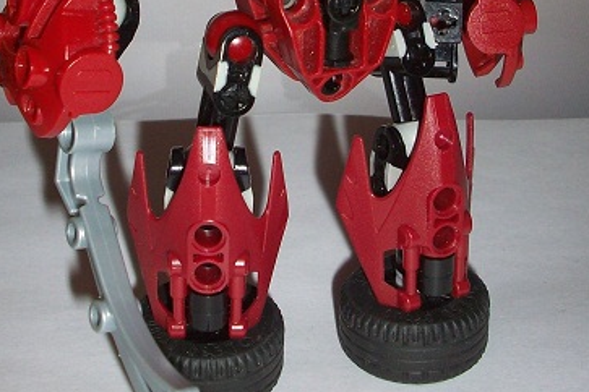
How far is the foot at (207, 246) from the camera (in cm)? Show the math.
Opposite edges: (225, 138), (226, 333)
True size ~ 3.7 cm
Apparent size = sqrt((226 - 225)**2 + (333 - 138)**2) = 195 px
Focal length ~ 1110 px
Distance from the camera = focal length * true size / apparent size = 1110 * 3.7 / 195 = 21.1 cm
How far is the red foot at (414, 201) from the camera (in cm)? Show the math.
Opposite edges: (425, 102), (418, 309)
True size ~ 4.1 cm
Apparent size = sqrt((425 - 418)**2 + (309 - 102)**2) = 207 px
Distance from the camera = focal length * true size / apparent size = 1110 * 4.1 / 207 = 22.0 cm
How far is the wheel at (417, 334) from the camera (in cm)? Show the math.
Opposite edges: (335, 324), (488, 324)
True size ~ 3.1 cm
Apparent size = 488 - 335 = 153 px
Distance from the camera = focal length * true size / apparent size = 1110 * 3.1 / 153 = 22.5 cm
